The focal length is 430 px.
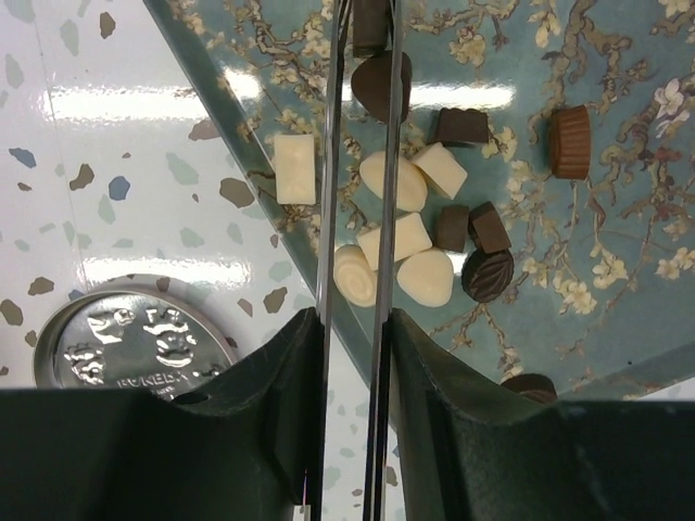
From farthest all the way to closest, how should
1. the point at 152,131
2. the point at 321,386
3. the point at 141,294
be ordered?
the point at 141,294, the point at 152,131, the point at 321,386

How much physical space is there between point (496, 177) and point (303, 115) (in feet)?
0.364

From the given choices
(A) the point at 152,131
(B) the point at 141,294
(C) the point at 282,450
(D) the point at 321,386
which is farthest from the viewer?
(B) the point at 141,294

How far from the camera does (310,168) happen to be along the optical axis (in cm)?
22.3

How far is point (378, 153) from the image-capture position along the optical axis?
21.9cm

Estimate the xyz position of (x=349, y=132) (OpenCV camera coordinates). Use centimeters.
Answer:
(-0.4, -7.3, 23.1)

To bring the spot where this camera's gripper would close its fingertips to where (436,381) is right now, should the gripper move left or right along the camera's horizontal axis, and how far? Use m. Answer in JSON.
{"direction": "right", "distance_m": 0.017}

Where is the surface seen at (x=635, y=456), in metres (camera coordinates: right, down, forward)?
(0.021, 0.014, 0.031)

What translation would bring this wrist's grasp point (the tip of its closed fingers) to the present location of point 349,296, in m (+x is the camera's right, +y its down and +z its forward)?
(-0.003, 0.000, 0.102)

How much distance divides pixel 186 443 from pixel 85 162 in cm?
26.1

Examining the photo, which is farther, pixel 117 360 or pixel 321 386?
pixel 117 360

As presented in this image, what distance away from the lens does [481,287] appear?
0.240 meters

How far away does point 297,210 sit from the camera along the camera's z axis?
246 millimetres

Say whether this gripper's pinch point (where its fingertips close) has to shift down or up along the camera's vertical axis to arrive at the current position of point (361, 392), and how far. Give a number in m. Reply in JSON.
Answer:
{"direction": "down", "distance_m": 0.067}

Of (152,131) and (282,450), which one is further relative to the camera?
(152,131)

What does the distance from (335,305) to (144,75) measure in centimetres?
16.7

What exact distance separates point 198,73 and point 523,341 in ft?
0.802

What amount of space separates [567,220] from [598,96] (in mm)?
67

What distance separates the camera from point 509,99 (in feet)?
0.729

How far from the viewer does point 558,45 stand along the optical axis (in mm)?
214

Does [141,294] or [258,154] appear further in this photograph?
[141,294]

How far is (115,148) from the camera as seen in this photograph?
0.802 ft

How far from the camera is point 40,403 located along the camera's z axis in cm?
3.4

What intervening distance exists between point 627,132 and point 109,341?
0.336 m

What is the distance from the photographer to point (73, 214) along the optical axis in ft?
0.844

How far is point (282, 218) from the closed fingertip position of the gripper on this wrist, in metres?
0.106

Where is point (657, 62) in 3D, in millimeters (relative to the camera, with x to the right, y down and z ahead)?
(154, -104, 215)
